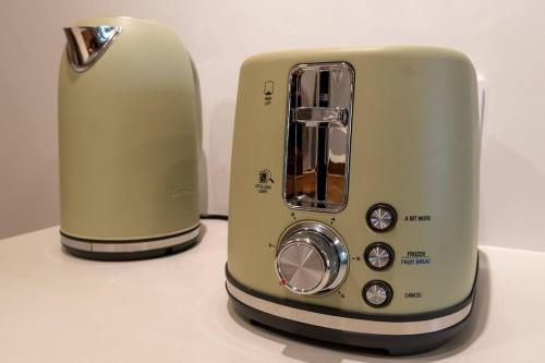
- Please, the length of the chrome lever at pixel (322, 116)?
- about 37 millimeters
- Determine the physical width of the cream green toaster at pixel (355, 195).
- about 170 millimeters
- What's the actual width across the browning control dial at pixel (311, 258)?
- about 50 millimeters
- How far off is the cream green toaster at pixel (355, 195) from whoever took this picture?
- about 460 millimeters
